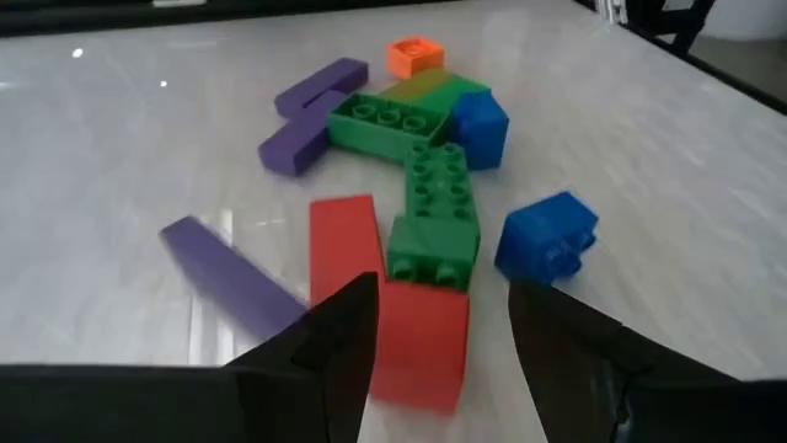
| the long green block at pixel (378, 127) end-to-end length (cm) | 6.8 |
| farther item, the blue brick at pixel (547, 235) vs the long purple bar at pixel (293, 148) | long purple bar |
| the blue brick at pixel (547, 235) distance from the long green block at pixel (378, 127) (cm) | 11.3 |
